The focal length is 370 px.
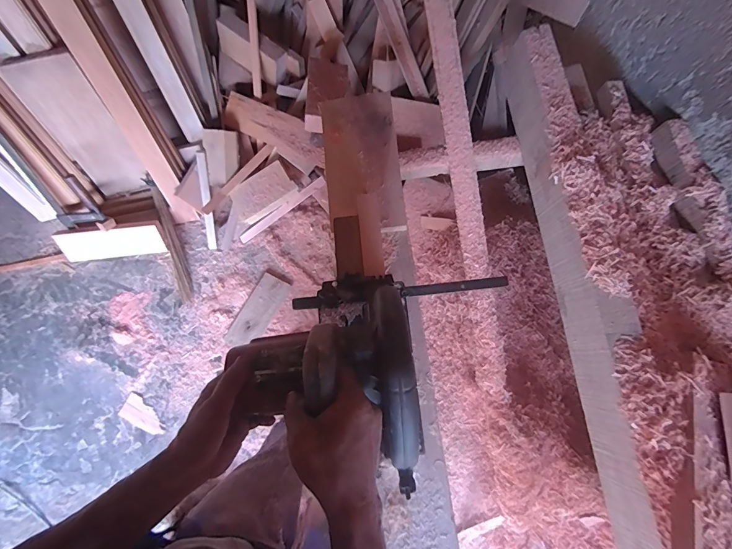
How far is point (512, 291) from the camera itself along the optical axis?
1.02m

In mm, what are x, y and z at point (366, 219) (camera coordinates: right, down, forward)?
(1, -87, 586)

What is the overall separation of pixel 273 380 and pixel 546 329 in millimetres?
864

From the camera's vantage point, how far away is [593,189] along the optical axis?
0.66 metres

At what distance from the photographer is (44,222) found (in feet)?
4.33

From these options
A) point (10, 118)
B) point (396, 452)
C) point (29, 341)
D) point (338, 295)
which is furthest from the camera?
point (29, 341)

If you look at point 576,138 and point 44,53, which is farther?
point 44,53

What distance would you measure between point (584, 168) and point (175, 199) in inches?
48.22

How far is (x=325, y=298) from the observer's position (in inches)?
20.86

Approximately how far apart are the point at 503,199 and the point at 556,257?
0.42 m

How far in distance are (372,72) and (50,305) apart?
1350 millimetres

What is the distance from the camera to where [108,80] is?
106.3 cm

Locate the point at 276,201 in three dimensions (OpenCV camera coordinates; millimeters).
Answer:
(-299, -244, 1239)

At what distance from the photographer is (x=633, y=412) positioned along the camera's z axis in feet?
1.90

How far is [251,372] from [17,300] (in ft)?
4.57

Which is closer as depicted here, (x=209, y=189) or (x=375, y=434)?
(x=375, y=434)

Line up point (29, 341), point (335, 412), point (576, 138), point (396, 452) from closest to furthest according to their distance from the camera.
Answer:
point (335, 412) < point (396, 452) < point (576, 138) < point (29, 341)

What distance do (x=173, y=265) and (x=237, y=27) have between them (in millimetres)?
825

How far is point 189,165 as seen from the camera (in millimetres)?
1261

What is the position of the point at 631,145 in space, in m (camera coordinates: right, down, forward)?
(0.553, -0.268, 0.768)

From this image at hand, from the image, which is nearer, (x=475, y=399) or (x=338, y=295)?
(x=338, y=295)

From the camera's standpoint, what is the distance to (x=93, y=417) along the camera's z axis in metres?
1.22

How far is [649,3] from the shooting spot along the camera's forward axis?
0.76m
